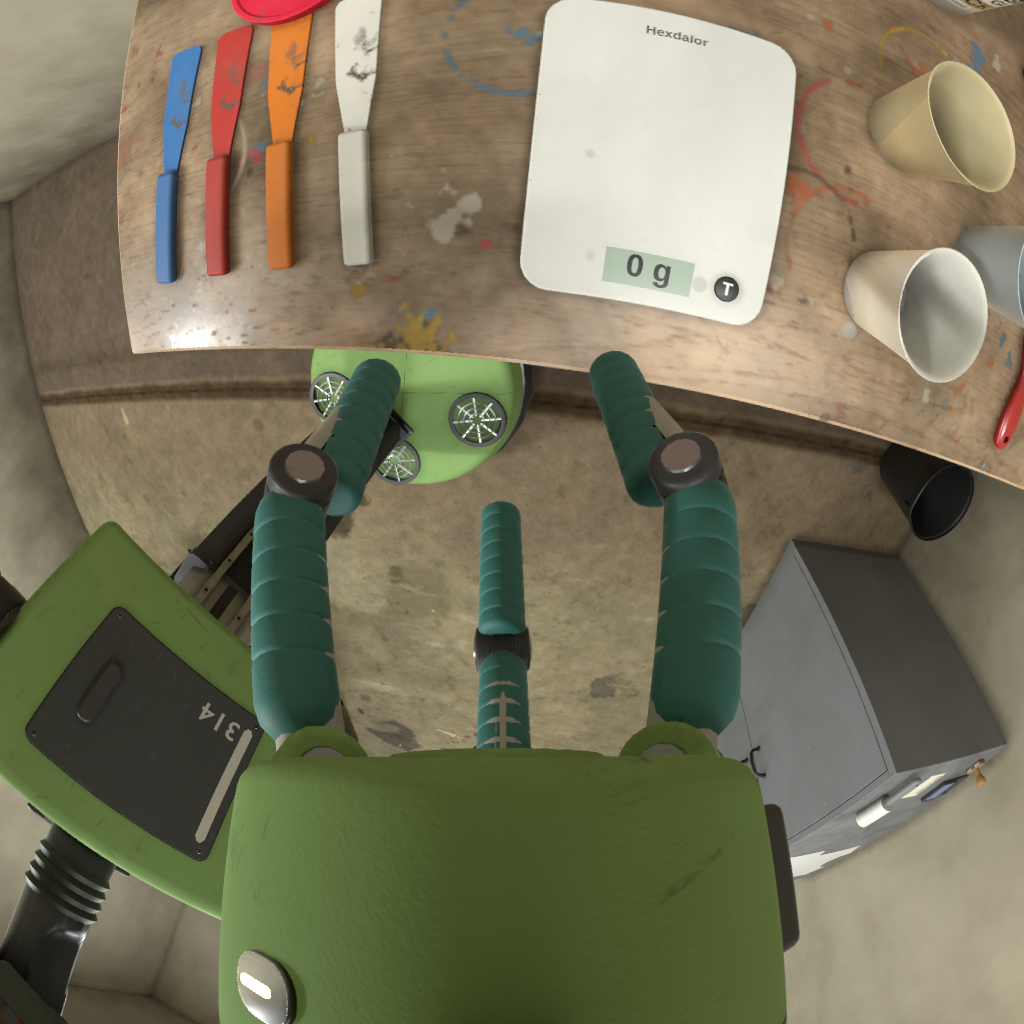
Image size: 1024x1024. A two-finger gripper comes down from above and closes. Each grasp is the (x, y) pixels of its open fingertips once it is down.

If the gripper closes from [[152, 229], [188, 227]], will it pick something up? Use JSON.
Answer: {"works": true}

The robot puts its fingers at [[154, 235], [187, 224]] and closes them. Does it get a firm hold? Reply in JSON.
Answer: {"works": true}

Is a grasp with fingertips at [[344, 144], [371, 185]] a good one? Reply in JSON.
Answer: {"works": false, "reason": "too_narrow"}

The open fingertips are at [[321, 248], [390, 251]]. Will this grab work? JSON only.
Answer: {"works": false, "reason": "off_balance"}

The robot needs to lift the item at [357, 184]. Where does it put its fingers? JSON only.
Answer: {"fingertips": [[331, 169], [384, 160]]}

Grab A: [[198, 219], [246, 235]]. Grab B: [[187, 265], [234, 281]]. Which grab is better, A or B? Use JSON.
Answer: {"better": "A", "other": "slips"}

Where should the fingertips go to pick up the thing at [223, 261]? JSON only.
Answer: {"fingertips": [[196, 220], [247, 221]]}

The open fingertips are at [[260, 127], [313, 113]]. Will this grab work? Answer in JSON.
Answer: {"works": false, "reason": "misses"}

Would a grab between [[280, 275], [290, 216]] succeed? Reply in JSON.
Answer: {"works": false, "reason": "finger_hits_object"}

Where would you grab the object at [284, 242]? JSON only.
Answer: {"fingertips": [[261, 205], [306, 196]]}

